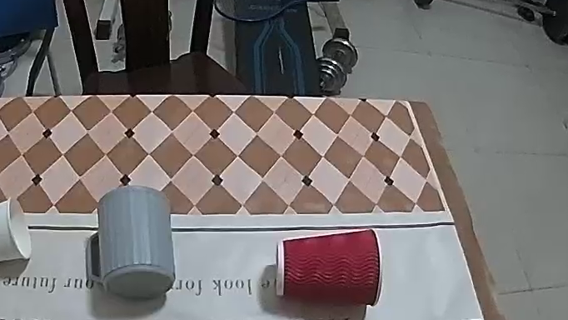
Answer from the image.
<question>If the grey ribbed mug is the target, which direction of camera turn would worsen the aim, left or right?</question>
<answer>Right</answer>
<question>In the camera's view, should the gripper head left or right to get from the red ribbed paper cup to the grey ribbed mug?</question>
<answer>Left</answer>
